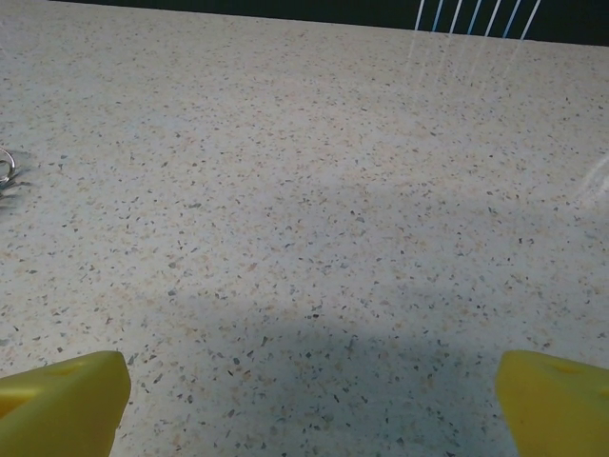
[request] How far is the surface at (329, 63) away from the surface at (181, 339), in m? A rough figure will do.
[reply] About 0.28 m
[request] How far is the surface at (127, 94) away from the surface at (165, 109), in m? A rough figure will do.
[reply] About 0.04 m
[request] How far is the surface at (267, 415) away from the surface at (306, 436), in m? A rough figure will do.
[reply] About 0.02 m
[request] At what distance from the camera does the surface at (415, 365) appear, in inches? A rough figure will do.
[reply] About 7 in
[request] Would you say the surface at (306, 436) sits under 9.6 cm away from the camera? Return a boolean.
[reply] False
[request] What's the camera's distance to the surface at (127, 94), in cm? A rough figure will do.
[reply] About 31 cm
